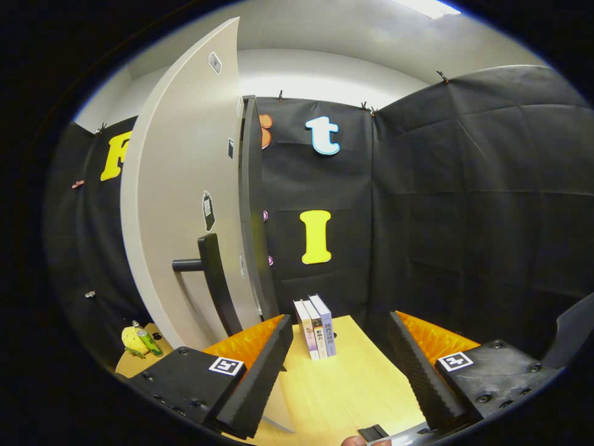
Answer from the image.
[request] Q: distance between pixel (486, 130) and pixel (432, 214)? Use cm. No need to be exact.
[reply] 51 cm
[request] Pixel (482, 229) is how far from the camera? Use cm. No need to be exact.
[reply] 52 cm
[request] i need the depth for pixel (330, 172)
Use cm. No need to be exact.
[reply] 111 cm
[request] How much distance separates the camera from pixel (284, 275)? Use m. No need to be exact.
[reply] 1.08 m
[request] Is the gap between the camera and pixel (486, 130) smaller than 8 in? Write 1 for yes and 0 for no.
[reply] 0
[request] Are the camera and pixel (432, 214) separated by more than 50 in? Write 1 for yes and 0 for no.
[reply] 0
